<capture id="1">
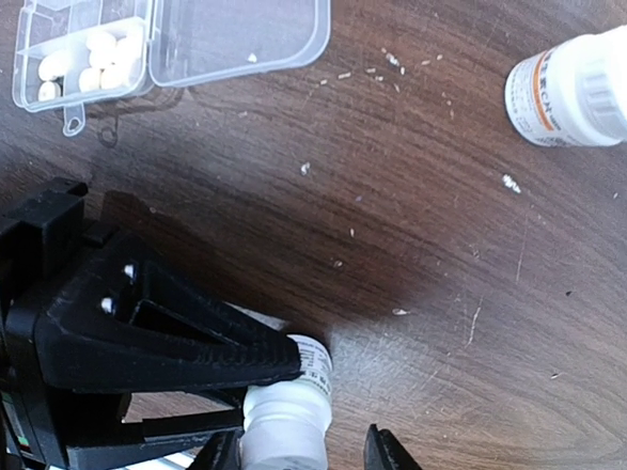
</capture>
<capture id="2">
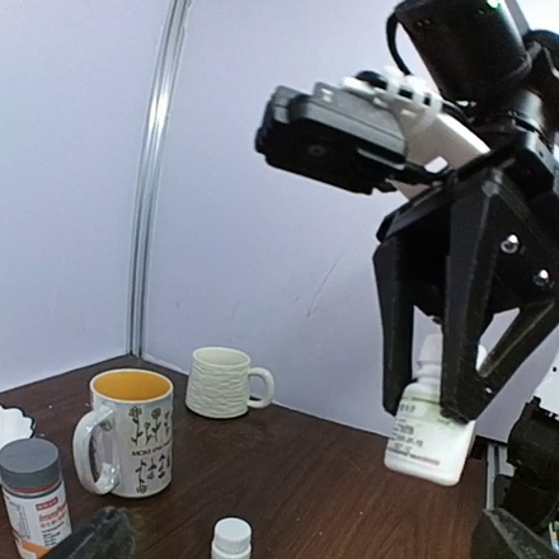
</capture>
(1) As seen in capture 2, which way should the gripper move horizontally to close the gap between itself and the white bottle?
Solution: right
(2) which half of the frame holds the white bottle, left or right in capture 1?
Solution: right
